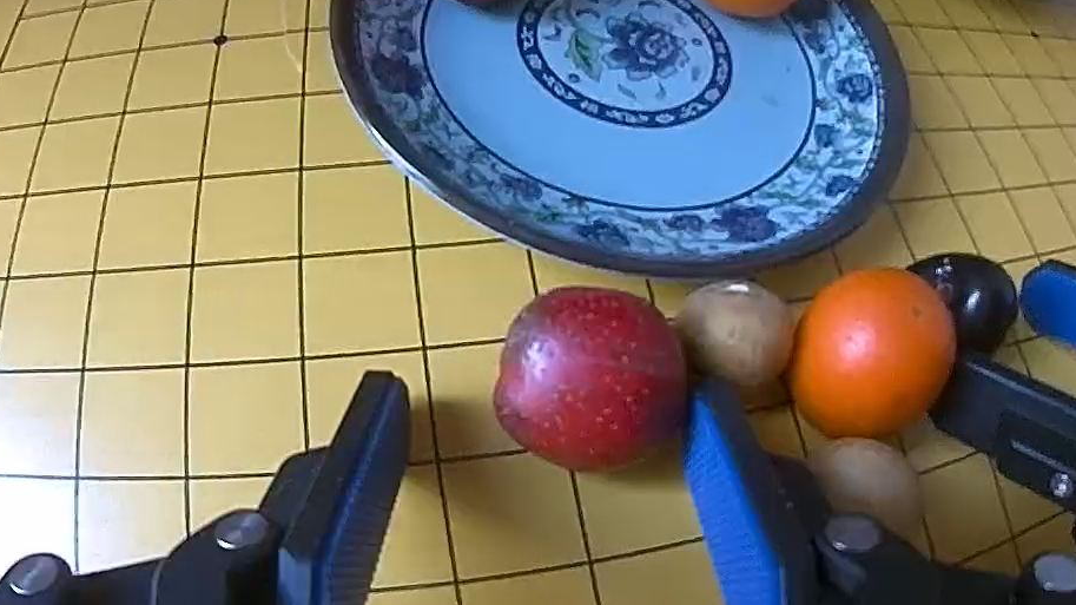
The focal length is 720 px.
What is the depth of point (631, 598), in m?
0.112
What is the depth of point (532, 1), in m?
0.186
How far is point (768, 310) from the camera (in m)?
0.122
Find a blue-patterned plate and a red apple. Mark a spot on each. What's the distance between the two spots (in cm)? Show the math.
Blue-patterned plate: pixel (606, 122), depth ≈ 16.6 cm
Red apple: pixel (593, 372), depth ≈ 10.6 cm
Difference across the image ≈ 4.5 cm
Depth difference = 16.6 - 10.6 = 6.0 cm
Distance = √(difference across the image² + depth difference²) = √(4.5² + 6.0²) = 7.5 cm
